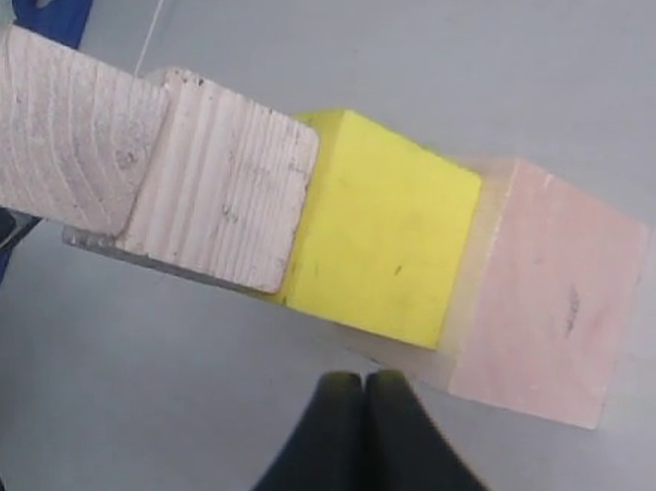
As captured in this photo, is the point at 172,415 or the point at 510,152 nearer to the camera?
the point at 510,152

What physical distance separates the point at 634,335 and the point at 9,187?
219 millimetres

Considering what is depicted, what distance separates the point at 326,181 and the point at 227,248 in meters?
0.033

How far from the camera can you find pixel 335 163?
8.08 inches

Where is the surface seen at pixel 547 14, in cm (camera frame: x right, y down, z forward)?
(10.7, -11.3, 35.5)

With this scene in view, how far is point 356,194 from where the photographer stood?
0.689 ft

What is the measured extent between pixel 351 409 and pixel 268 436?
0.354m

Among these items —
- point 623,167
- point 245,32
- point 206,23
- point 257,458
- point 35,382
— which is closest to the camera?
point 623,167

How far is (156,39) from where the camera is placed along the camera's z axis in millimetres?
819

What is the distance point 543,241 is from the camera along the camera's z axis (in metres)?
0.241

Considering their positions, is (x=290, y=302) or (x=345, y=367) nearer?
(x=290, y=302)

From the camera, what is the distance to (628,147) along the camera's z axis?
298 millimetres

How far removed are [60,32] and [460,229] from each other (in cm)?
115.6

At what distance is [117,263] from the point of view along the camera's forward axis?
0.716m

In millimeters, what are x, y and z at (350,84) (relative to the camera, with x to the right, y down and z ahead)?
(15, -106, 478)

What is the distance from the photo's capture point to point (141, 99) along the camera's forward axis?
17.5cm

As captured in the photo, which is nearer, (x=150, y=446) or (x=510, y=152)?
(x=510, y=152)

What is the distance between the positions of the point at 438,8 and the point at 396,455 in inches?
14.91

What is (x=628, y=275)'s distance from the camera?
27.3 cm

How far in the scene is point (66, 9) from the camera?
4.088 feet

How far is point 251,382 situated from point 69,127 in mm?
326

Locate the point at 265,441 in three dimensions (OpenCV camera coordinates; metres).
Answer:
(-0.037, 0.116, 0.443)

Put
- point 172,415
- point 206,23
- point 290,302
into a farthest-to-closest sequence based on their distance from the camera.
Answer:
point 206,23
point 172,415
point 290,302
